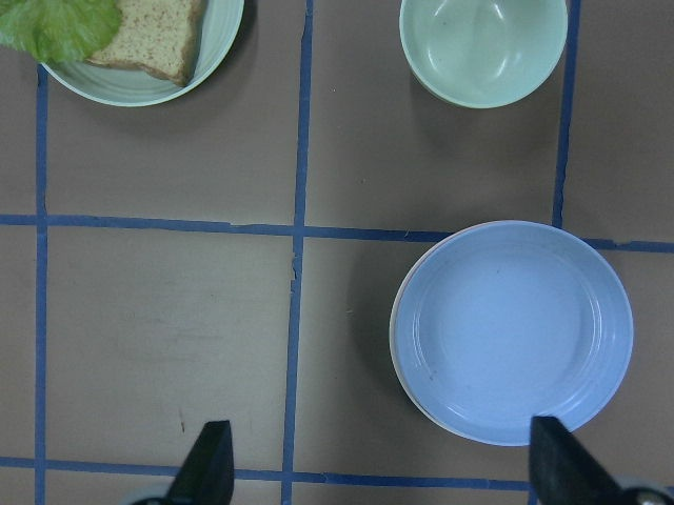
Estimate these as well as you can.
breadth of the light blue plate at pixel x=511, y=318 ... 8.4 in.
the light blue plate at pixel x=511, y=318 depth (from camera) ... 18.2 in.
distance the cream-white plate at pixel x=122, y=88 to the light blue plate at pixel x=511, y=318 ... 16.4 in.
